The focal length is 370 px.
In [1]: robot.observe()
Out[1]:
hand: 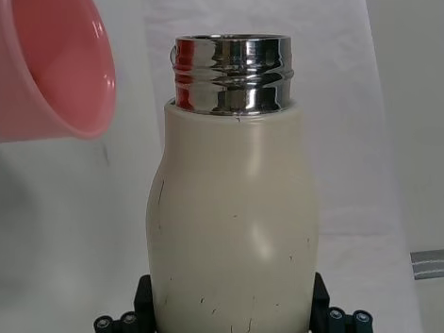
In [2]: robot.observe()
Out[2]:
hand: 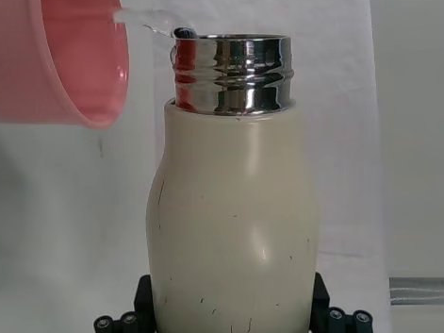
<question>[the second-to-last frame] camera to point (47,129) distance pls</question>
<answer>Around 12.3 centimeters.</answer>
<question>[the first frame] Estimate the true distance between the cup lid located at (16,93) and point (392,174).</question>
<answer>Around 50.3 centimeters.</answer>
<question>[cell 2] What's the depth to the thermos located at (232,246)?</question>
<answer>Around 12.9 centimeters.</answer>
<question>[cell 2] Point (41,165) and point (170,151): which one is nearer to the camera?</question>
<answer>Point (170,151).</answer>
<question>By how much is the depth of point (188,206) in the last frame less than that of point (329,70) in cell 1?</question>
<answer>39.7 centimeters.</answer>
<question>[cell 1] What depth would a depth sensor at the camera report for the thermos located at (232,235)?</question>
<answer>Around 12.5 centimeters.</answer>
